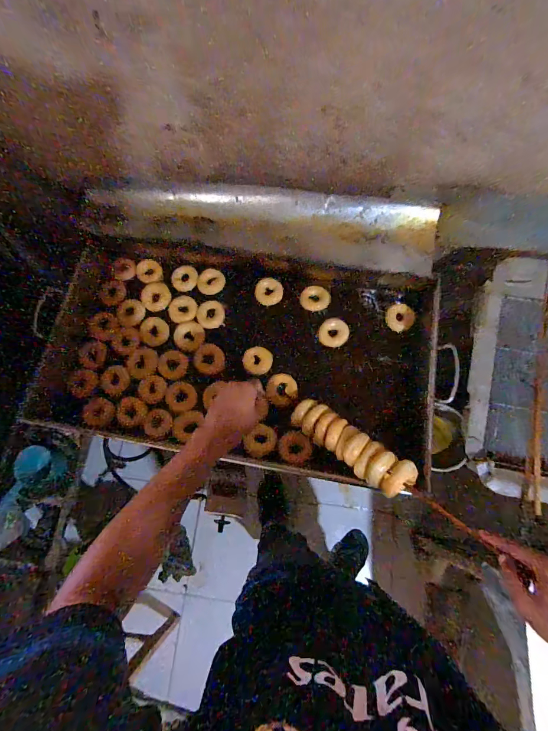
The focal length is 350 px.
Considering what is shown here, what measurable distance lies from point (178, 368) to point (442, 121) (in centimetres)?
76.9

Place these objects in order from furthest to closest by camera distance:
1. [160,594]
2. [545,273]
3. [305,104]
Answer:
[160,594], [545,273], [305,104]

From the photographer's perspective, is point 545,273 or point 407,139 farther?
point 545,273

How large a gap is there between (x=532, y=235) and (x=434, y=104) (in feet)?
1.145

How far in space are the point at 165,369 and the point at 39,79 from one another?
0.592 meters

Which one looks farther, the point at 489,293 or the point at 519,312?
the point at 519,312

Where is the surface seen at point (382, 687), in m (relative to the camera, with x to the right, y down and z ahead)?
(0.094, 0.276, 0.297)

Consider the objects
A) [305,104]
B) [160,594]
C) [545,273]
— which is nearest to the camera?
[305,104]

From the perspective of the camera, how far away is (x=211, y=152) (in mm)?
737

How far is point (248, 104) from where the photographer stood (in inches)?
27.11

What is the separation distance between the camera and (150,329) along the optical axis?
2.858 ft

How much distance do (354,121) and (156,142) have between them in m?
0.404

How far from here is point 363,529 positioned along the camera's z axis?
4.681ft

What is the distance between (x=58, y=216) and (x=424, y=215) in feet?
2.611

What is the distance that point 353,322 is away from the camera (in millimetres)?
875

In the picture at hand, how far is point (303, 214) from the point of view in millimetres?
798

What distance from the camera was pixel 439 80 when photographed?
0.633m

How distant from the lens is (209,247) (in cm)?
85.4

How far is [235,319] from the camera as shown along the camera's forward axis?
885mm

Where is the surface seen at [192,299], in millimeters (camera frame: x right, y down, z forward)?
(-208, -168, 883)

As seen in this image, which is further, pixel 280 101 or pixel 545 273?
pixel 545 273

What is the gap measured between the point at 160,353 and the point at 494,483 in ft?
2.559

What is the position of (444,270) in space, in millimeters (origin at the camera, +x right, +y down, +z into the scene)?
(386, -216, 782)
